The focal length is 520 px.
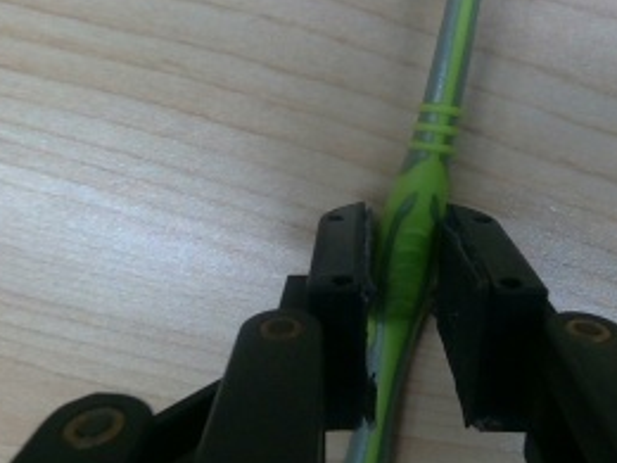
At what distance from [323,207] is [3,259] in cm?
7.4

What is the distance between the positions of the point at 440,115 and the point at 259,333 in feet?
0.14

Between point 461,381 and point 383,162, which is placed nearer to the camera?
point 461,381

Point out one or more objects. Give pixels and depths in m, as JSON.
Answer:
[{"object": "green toothbrush", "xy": [416, 210], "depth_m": 0.083}]

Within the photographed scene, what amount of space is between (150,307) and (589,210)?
3.92 inches

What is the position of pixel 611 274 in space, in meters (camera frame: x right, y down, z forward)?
(0.066, 0.009, 0.107)

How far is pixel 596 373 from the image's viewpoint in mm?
59

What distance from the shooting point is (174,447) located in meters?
0.07

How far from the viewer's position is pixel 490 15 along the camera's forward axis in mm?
100

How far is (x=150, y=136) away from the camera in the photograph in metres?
0.11

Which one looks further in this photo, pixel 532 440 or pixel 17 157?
pixel 17 157

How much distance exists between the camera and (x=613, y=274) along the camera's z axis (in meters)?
0.11

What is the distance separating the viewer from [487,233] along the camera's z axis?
82 millimetres

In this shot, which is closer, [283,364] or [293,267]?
[283,364]

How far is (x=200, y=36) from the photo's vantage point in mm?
108

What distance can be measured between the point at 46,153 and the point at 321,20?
6.6 cm

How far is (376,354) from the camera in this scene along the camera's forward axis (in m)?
0.09

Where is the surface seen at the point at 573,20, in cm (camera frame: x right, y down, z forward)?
(5.3, -4.2, 9.8)
